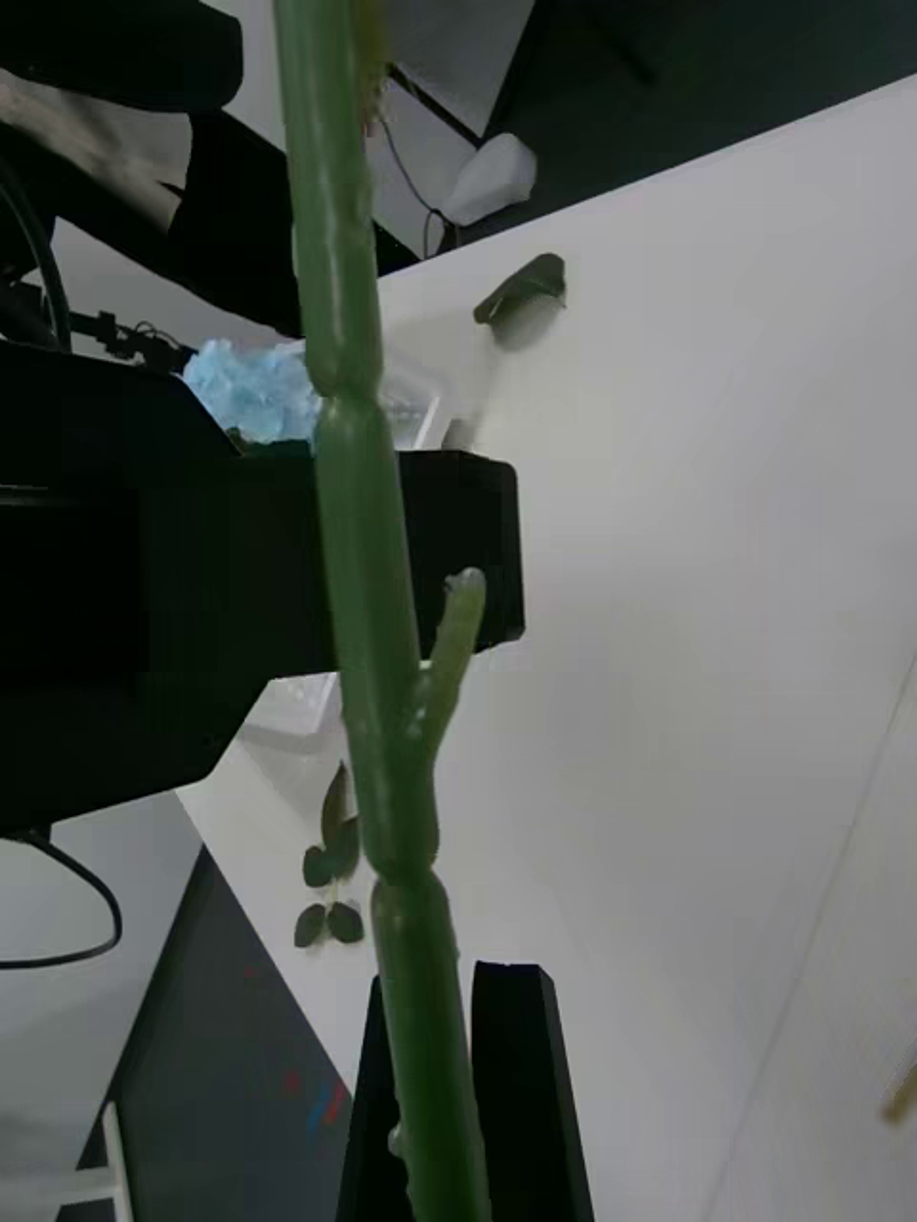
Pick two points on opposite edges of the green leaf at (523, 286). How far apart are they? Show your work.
Actual size: about 7.5 cm
Endpoints: (485, 300), (564, 273)
Size in the image = sqrt((564 - 485)^2 + (300 - 273)^2) = 83 px
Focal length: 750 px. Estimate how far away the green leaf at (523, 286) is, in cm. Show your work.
Depth = focal length * actual size / size in the image = 750 * 7.5 / 83 = 67.8 cm
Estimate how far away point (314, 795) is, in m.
0.700
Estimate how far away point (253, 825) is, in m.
0.785
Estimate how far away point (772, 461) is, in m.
0.410
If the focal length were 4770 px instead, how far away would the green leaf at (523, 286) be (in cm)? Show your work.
Depth = focal length * actual size / size in the image = 4770 * 7.5 / 83 = 431.0 cm
